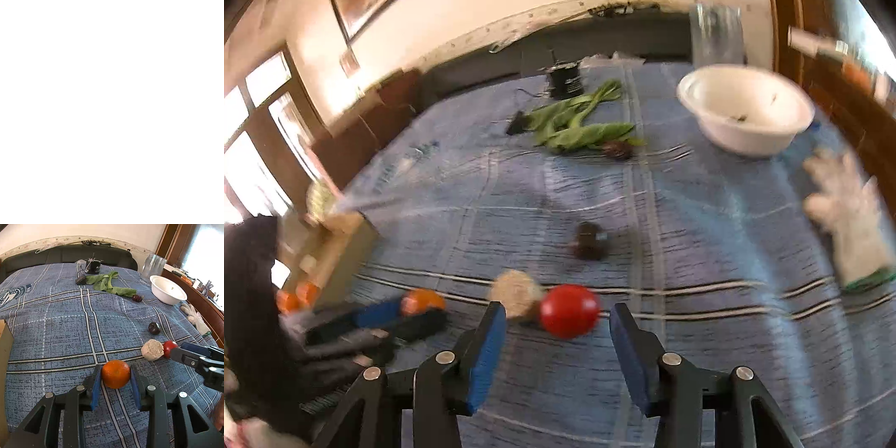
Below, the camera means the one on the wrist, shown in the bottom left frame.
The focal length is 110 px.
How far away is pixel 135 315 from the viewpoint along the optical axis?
0.710 feet

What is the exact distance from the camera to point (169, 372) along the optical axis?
143 millimetres

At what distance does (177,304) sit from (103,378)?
40.9cm

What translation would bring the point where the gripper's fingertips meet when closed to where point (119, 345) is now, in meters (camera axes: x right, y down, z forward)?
(0.006, -0.026, 0.028)

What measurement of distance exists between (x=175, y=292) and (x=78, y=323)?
14.70 inches

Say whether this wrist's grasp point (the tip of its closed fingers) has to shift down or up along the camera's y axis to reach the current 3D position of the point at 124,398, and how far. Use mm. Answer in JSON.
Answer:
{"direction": "down", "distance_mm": 33}

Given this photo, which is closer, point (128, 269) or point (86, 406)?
point (86, 406)

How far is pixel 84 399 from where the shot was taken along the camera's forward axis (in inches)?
2.59

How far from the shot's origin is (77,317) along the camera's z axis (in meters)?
0.16

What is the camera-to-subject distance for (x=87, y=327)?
161 mm

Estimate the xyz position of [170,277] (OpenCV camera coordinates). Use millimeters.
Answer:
(529, -543, 752)

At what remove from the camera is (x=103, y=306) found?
212mm

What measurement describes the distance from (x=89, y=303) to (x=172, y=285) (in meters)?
0.34

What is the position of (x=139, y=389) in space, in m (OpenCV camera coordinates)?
(0.021, 0.042, 0.073)

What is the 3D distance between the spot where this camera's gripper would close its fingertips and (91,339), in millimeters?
55

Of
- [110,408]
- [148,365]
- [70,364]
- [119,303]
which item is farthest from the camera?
[119,303]

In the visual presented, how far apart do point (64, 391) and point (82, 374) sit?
3.0 cm

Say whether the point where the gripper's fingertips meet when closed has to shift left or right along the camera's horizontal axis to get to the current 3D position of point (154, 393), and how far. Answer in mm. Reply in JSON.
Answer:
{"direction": "right", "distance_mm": 26}

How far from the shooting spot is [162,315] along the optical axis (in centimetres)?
21.5

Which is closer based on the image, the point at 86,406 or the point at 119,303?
the point at 86,406

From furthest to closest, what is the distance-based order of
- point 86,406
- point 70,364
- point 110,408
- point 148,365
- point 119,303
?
1. point 119,303
2. point 148,365
3. point 70,364
4. point 110,408
5. point 86,406

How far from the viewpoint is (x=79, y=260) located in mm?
766

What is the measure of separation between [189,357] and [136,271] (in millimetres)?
526

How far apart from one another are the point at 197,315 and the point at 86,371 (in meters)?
0.43

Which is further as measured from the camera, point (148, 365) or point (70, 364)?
point (148, 365)

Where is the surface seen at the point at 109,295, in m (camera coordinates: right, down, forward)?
(-0.005, -0.087, 0.218)

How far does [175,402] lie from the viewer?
0.06 metres
